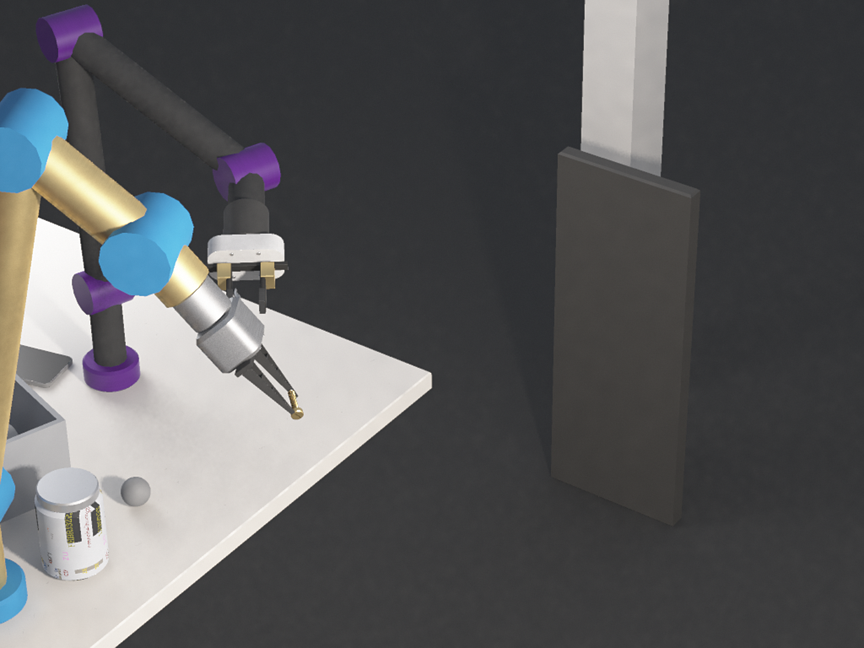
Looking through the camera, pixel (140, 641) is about 439 cm away.
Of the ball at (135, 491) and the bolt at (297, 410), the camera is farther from the ball.
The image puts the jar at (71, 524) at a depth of 312 cm.
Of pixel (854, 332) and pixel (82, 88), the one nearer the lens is pixel (82, 88).
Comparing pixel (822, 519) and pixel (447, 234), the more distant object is pixel (447, 234).
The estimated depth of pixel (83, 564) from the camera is 316 cm.
